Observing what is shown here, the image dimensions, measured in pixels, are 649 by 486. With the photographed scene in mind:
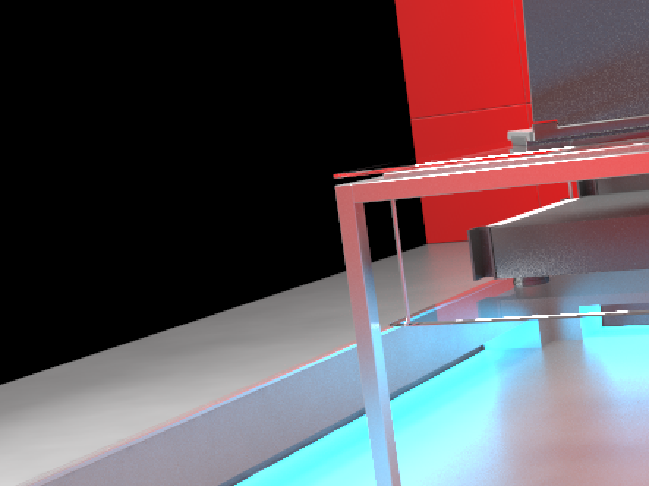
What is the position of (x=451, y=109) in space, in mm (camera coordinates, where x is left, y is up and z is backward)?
(-496, 521, -5008)

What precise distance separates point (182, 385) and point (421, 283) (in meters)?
1.31

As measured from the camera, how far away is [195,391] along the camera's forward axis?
8.92 feet

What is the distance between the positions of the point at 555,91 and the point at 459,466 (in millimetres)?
1314

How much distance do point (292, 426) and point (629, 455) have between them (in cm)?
70

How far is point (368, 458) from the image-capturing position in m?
2.96

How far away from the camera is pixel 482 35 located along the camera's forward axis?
490 centimetres

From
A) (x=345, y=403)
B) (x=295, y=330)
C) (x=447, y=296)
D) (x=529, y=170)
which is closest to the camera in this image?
(x=529, y=170)

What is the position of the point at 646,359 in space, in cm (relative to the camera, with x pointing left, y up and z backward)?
(-90, -32, -359)

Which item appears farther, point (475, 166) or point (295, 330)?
point (295, 330)

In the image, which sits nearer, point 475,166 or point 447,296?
point 475,166

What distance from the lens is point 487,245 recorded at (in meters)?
1.95

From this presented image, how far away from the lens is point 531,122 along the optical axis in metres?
4.85

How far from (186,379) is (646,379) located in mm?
1226

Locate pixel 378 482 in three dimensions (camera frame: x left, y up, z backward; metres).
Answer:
(-0.07, -0.31, -1.70)

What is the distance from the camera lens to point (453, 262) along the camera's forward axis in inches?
173

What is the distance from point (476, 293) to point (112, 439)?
807mm

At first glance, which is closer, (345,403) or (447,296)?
(345,403)

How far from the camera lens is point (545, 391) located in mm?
3376

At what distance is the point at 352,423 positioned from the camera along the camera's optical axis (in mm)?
3337

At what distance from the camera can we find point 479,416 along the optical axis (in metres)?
3.21

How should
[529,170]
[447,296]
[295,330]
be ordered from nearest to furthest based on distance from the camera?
1. [529,170]
2. [295,330]
3. [447,296]

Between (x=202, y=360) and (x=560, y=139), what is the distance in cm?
154
